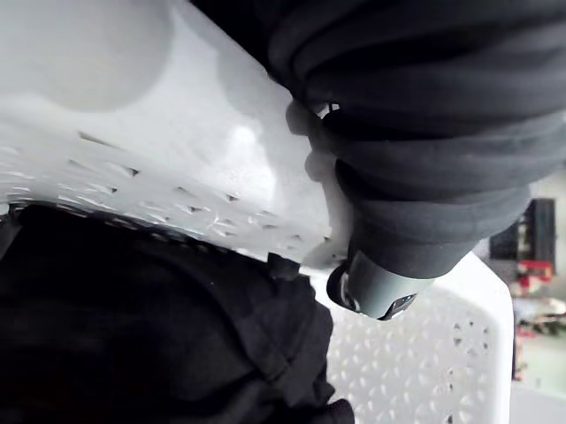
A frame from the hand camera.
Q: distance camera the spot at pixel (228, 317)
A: 137 millimetres
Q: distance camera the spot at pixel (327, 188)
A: 84 millimetres
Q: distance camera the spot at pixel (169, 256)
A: 146 millimetres
